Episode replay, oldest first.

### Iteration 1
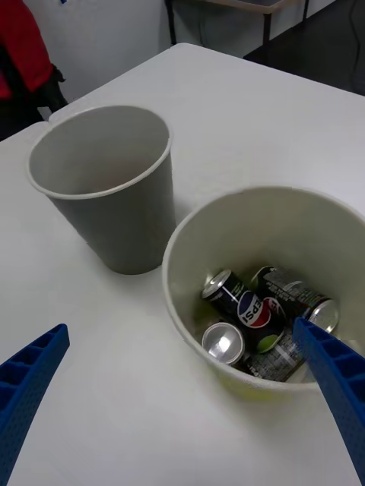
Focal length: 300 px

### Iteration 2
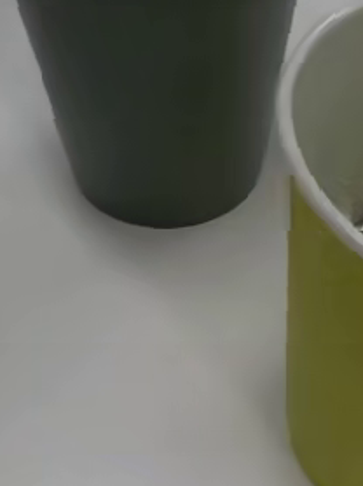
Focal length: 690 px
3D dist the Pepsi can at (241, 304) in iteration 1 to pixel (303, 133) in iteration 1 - 546mm
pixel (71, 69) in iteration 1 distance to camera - 1744mm
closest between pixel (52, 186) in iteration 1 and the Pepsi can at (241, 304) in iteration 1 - the Pepsi can at (241, 304) in iteration 1
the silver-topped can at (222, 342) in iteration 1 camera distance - 348mm
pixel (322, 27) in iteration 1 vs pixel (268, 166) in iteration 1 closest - pixel (268, 166) in iteration 1
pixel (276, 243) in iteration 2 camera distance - 516mm
